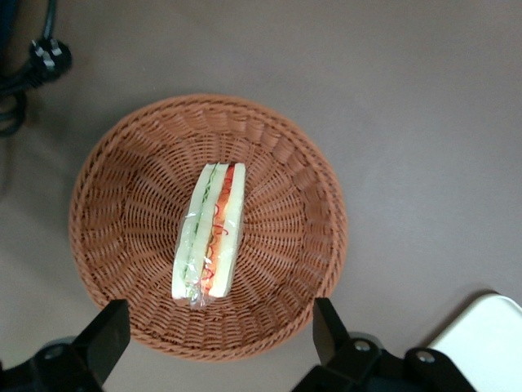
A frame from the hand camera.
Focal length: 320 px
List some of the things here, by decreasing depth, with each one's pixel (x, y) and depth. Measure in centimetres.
white plastic object: [484, 342], 42.0 cm
brown wicker basket: [130, 196], 36.5 cm
wrapped sandwich: [209, 242], 28.6 cm

